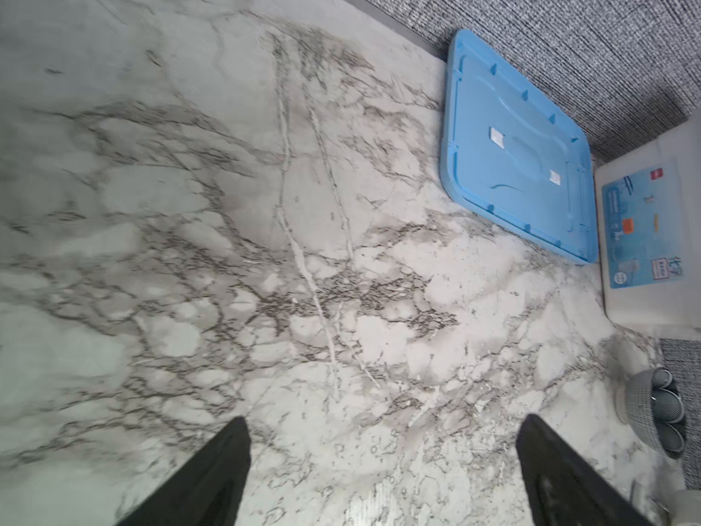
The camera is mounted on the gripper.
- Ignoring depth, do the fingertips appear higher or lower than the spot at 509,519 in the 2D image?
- The fingertips are higher in the 2D image.
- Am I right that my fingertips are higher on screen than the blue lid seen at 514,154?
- No.
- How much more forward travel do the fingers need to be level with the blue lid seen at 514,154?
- About 396 millimetres, forward only.
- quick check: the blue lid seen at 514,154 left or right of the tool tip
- From what I can see, right.
